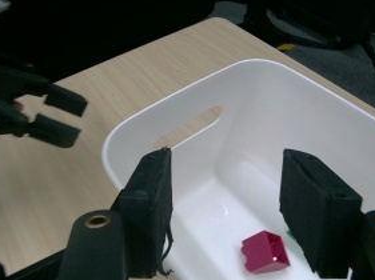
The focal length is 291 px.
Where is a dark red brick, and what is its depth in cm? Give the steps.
Pixel: (265, 252)
Opposite edges: (259, 232), (268, 271)
Span in the image = sqrt((268 - 259)^2 + (271 - 232)^2) = 40 px
Actual span ≈ 3.7 cm
Depth = focal length * actual span / span in the image = 291 * 3.7 / 40 = 26.9 cm
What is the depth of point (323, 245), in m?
0.074
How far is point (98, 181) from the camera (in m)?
0.360
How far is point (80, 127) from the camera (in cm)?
41.6
